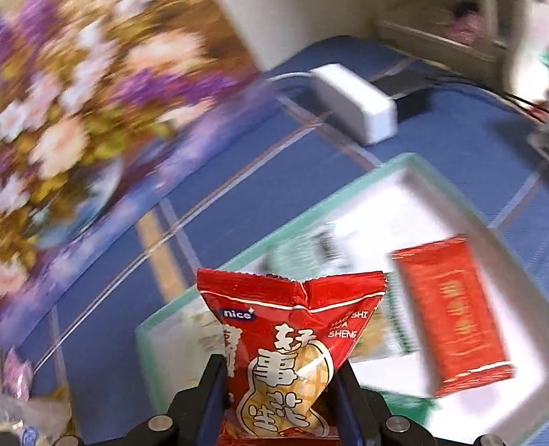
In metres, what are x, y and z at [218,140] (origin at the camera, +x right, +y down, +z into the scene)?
(-0.069, -0.105, 0.391)

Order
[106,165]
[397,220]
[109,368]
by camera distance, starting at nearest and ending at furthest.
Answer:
1. [397,220]
2. [109,368]
3. [106,165]

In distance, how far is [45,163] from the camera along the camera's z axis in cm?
30.2

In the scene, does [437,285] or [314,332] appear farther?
[437,285]

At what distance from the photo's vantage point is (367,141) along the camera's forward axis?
0.314 meters

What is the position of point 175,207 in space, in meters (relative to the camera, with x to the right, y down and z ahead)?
(-0.120, -0.021, 0.378)

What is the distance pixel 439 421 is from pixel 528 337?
0.303ft

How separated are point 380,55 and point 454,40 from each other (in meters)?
0.120

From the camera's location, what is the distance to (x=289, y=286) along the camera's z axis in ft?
0.361

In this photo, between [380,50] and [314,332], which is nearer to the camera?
[314,332]

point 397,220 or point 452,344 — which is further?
point 397,220

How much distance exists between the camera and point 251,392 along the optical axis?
89mm

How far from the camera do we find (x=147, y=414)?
0.246 m

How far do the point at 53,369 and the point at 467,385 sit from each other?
0.471m

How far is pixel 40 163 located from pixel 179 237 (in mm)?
197

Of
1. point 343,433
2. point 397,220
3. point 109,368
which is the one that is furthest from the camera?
point 109,368

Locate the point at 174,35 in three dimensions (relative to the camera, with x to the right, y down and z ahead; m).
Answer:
(-0.109, -0.214, 0.301)

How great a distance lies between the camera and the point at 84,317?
0.347m

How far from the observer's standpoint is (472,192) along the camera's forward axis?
0.818 feet

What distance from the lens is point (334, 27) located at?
1.548ft

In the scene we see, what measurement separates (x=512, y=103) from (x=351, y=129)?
0.681 ft

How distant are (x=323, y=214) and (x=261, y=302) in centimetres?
17.3

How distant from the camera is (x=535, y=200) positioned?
0.221 metres
